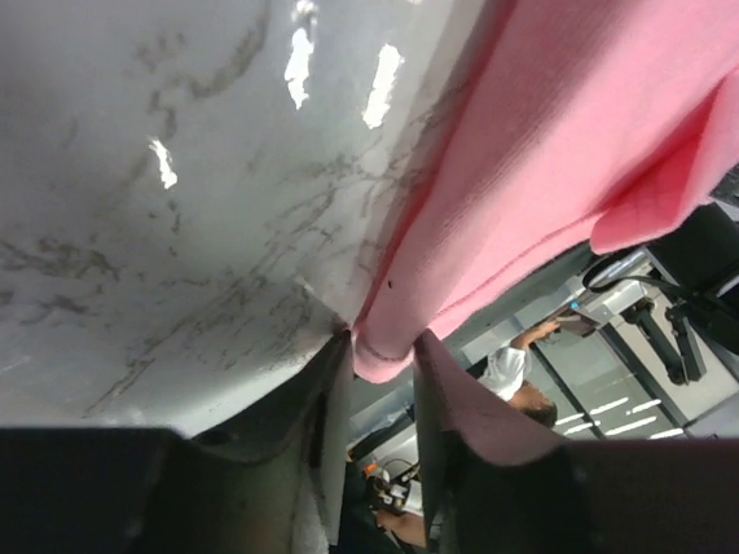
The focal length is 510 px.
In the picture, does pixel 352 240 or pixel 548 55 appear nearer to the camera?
pixel 548 55

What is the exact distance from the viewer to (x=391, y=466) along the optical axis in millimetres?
1026

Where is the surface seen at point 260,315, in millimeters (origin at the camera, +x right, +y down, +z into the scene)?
(-21, 7, 99)

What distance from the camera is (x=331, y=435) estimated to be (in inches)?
3.85

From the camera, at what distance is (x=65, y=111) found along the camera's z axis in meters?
0.038

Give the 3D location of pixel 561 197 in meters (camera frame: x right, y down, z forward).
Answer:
(0.054, -0.022, 0.141)

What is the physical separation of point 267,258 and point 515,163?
43 mm

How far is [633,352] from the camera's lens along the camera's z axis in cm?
412.2

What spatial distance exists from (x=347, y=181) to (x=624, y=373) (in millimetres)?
4694

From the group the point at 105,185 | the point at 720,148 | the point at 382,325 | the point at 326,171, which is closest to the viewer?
the point at 105,185

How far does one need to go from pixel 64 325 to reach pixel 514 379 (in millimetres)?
2984

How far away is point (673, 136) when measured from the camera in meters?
0.154

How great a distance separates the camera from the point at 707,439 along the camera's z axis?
0.033 m

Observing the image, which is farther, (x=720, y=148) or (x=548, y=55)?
(x=720, y=148)

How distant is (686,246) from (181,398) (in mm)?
406

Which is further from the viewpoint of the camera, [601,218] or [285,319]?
[601,218]

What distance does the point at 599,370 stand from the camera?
4191mm

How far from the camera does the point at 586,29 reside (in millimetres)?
65

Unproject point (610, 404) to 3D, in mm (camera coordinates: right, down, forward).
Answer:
(2004, 1060, 4139)

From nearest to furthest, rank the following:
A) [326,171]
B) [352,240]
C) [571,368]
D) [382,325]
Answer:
[326,171], [352,240], [382,325], [571,368]

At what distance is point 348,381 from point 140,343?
0.208ft

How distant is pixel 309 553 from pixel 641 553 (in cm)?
5.7

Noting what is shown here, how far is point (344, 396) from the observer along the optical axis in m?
0.127
